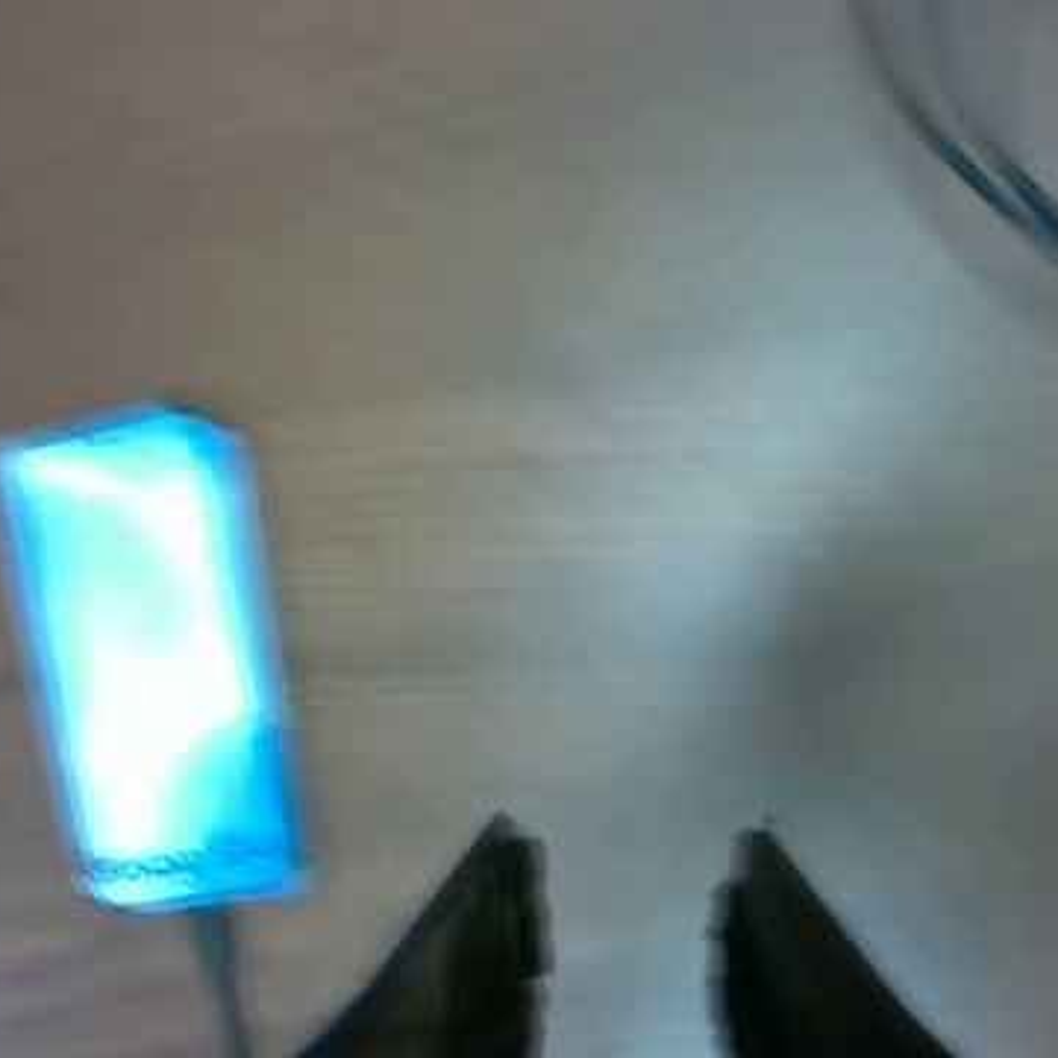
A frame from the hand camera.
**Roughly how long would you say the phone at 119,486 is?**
16.3 cm

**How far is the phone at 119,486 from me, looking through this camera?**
31.4 cm

